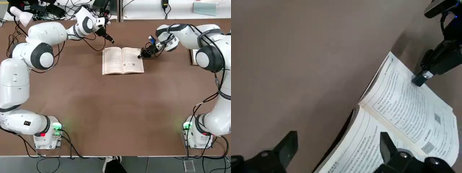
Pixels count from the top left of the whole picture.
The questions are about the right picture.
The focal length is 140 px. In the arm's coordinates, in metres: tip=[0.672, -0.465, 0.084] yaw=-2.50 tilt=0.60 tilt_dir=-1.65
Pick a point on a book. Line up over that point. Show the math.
Book: pixel (404, 111)
Where the gripper would land: (321, 133)
Offset right in the picture ≈ 0.159 m
Offset up in the picture ≈ 0.040 m
Picture right, in the arm's axes = (cos(yaw), sin(yaw)) = (cos(-2.50), sin(-2.50)) = (-0.801, -0.598)
Picture up, in the arm's axes = (-sin(yaw), cos(yaw)) = (0.598, -0.801)
Move = offset right * picture right + offset up * picture up = 0.159 * (-0.801, -0.598) + 0.040 * (0.598, -0.801) = (-0.103, -0.127) m
Target = tip + move = (0.672, -0.465) + (-0.103, -0.127) = (0.569, -0.592) m
Length of the move = sqrt((-0.103)^2 + (-0.127)^2) = 0.164 m
Lined up before moving (within 0.02 m)? 0.164 >= 0.02, so no
